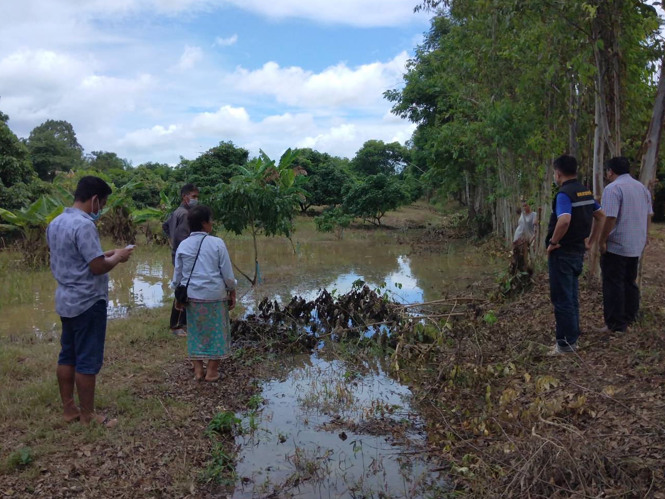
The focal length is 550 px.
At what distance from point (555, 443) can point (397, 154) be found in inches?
1912

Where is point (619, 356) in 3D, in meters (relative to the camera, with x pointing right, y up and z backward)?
(2.63, -0.98, -5.04)

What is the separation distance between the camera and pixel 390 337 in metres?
7.35

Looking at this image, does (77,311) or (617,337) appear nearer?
(77,311)

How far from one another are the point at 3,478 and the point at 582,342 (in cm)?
518

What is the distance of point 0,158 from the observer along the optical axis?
1694cm

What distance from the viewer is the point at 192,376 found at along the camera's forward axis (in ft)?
19.2

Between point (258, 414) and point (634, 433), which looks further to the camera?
point (258, 414)

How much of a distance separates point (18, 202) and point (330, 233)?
13.8m

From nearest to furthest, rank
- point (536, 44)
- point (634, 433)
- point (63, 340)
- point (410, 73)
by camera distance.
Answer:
point (634, 433) → point (63, 340) → point (536, 44) → point (410, 73)

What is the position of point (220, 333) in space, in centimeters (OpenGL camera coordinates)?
(-114, -86, -554)

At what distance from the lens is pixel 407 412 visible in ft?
17.1

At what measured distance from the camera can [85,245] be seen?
411 cm

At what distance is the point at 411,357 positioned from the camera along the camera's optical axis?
655 centimetres

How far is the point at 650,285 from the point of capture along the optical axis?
27.4ft

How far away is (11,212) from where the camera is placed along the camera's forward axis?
1338cm

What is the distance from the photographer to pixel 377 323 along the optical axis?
25.0ft

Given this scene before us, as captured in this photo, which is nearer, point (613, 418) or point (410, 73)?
point (613, 418)

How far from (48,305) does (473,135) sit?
10.6 meters

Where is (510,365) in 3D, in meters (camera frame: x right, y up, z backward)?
(1.75, -1.14, -5.39)

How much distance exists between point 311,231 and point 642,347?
920 inches

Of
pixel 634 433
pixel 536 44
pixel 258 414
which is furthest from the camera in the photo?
pixel 536 44

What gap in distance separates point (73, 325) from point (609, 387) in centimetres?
419
